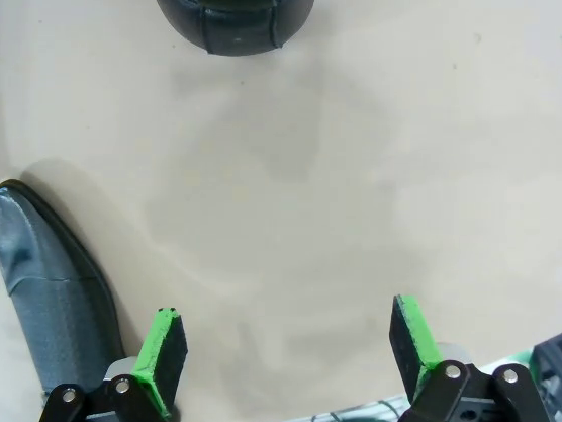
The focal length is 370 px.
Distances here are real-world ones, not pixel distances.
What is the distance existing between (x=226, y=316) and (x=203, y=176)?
0.106m

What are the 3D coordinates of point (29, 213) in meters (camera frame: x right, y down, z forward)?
(-0.157, -0.001, 0.192)

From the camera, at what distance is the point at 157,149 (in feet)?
0.687

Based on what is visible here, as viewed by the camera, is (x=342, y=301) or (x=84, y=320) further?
(x=342, y=301)

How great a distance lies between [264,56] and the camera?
192mm

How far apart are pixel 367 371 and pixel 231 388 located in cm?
11.8

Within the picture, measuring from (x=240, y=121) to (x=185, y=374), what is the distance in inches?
8.38

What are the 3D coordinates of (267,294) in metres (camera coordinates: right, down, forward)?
(-0.010, 0.059, 0.253)

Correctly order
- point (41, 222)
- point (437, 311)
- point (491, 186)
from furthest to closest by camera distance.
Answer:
point (437, 311) → point (491, 186) → point (41, 222)

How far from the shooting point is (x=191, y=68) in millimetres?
192

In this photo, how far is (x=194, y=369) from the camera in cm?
28.1

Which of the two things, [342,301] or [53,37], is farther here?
[342,301]

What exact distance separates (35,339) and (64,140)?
137 millimetres

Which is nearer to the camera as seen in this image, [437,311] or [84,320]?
[84,320]

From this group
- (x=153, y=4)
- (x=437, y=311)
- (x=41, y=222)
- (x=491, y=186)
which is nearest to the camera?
(x=153, y=4)

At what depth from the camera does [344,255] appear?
0.242m

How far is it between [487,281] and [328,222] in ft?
0.479

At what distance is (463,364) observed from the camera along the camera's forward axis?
0.086 m

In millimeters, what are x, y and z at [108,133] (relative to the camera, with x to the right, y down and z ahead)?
(-105, -48, 204)

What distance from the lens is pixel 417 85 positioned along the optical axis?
0.654 ft

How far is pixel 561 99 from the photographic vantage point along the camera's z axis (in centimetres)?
20.1

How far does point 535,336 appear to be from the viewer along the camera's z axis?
289 millimetres

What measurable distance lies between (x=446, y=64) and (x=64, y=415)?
0.243m
